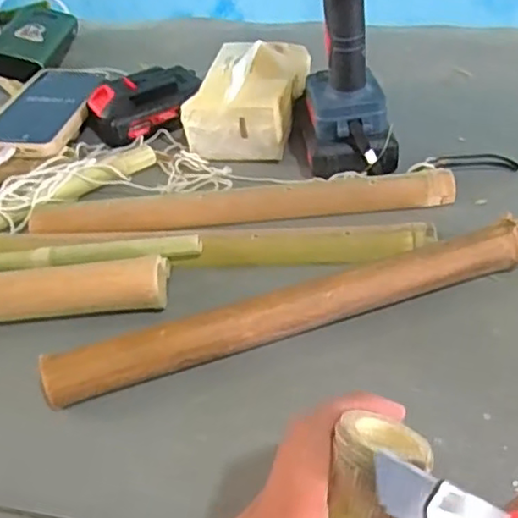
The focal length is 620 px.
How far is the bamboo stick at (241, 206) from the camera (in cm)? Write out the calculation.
Opposite edges: (29, 224), (456, 187)
Real size ≈ 34.7 cm
Apparent size = √((456 − 29)² + (224 − 187)²) = 429 px
Depth = focal length × real size ÷ apparent size = 620 × 34.7 ÷ 429 = 50.1 cm
